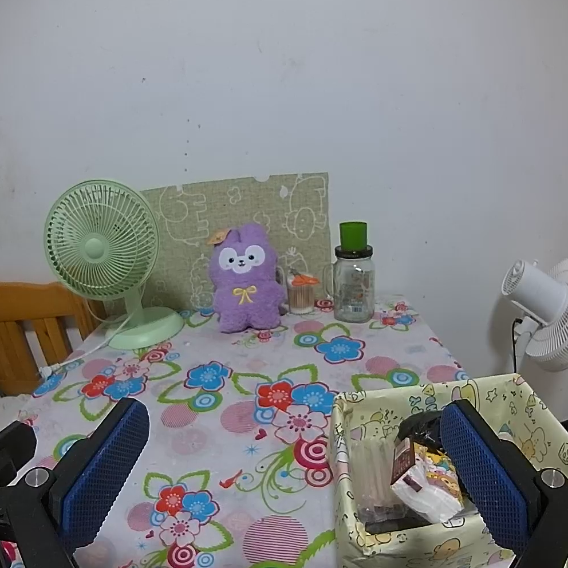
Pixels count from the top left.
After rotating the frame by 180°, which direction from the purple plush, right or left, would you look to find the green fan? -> Right
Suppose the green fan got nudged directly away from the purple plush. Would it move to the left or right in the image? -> Left
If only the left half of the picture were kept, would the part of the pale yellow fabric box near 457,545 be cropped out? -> Yes
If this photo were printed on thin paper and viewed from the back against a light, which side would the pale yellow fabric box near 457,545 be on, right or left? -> Left
